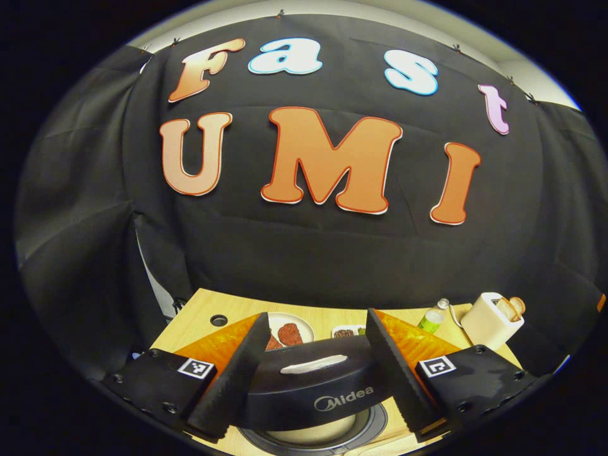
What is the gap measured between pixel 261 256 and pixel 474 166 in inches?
31.45

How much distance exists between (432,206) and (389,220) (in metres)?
0.155

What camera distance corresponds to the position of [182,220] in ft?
2.253

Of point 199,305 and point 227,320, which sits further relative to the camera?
point 199,305

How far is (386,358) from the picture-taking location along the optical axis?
0.084 metres

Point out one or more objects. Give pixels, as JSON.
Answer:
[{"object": "rice cooker", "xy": [314, 387]}]

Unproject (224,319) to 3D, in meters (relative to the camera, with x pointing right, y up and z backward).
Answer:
(-0.255, -0.324, -0.545)

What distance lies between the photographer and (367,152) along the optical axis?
0.489 metres

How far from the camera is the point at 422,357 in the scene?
6.9cm

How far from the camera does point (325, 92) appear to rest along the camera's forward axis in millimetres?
443

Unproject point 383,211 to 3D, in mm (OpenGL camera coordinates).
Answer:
(226, 53, -545)

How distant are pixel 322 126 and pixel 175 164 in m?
0.511

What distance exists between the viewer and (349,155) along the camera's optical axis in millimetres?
497

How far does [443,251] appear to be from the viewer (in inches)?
22.46

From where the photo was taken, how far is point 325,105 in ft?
1.501

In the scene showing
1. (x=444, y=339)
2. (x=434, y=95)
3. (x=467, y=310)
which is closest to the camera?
(x=434, y=95)

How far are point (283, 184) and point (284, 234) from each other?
16.8cm

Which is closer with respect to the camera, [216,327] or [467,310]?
[216,327]
